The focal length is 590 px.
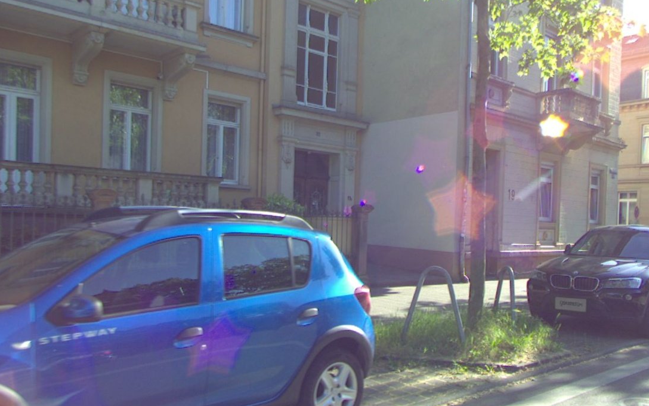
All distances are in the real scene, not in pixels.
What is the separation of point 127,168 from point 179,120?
1.73 m

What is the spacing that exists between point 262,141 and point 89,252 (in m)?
12.9

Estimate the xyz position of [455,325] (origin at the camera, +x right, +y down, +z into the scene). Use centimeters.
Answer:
(164, 148, 747)

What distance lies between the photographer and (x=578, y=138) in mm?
19186

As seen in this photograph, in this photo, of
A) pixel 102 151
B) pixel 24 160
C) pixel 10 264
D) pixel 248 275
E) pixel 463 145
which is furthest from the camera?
pixel 463 145

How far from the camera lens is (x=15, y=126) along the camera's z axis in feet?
40.6

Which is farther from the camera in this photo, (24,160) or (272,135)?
(272,135)

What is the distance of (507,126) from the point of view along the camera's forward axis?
56.3 feet

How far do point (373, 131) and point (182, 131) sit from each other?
240 inches

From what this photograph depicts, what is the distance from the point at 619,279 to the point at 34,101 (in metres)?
11.5

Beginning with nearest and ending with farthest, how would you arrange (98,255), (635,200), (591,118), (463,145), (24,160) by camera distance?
(98,255) < (24,160) < (463,145) < (591,118) < (635,200)

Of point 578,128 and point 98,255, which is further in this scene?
point 578,128

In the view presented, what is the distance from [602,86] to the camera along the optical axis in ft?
72.1

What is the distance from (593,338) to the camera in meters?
8.21

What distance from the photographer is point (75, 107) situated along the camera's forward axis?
41.8 feet

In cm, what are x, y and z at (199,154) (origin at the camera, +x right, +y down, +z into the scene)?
(-315, -116, 1485)

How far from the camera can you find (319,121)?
56.2 ft

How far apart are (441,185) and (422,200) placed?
2.37ft

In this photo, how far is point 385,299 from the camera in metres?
11.3

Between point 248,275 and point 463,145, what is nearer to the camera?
point 248,275

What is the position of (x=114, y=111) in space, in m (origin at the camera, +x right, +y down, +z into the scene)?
(-5.01, -2.08, 14.03)

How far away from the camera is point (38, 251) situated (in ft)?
11.7

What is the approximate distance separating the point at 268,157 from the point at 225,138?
130 cm
